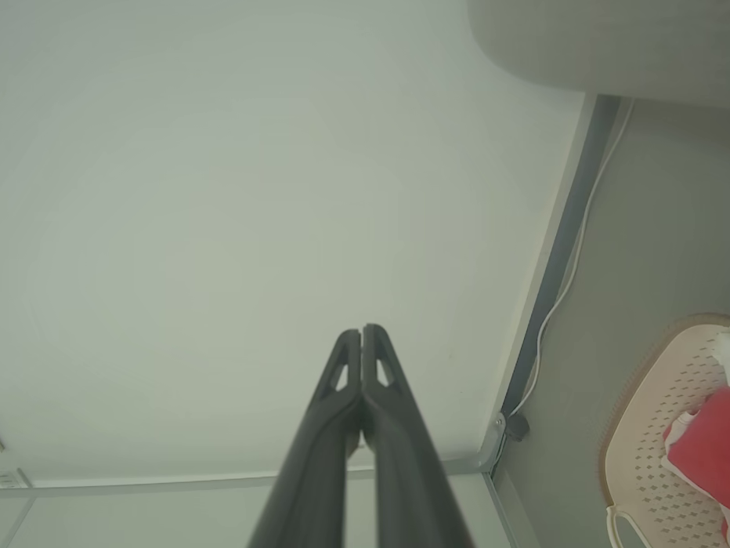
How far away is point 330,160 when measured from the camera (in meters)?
0.676

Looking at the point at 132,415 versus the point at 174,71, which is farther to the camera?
the point at 132,415

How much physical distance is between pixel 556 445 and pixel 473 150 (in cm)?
64.8

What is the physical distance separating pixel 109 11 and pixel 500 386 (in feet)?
3.372

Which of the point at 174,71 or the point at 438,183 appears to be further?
the point at 438,183

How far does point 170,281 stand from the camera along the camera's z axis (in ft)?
2.427

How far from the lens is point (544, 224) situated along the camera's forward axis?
0.782 metres

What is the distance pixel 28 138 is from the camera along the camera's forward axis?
1.995ft

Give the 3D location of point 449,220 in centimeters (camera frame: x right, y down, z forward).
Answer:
(16.0, -10.1, 75.3)

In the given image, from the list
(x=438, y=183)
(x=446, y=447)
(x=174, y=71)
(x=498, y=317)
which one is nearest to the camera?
(x=174, y=71)

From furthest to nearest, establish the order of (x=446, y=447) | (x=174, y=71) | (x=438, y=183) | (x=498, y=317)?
(x=446, y=447), (x=498, y=317), (x=438, y=183), (x=174, y=71)

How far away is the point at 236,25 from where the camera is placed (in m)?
0.578

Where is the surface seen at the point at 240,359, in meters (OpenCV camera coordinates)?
(-0.274, 0.187, 0.837)

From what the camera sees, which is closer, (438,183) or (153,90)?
(153,90)

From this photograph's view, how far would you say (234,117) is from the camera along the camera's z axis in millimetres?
630

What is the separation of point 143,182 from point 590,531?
40.82 inches

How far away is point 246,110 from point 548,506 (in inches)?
40.02

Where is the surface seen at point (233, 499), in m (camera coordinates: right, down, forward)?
(-0.348, 0.595, 0.975)

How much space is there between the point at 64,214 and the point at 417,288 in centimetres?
65.9

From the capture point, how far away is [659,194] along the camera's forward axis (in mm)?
596

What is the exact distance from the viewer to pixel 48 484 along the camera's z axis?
3.093 ft

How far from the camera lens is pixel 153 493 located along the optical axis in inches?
38.48

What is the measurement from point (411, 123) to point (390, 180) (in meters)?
0.098
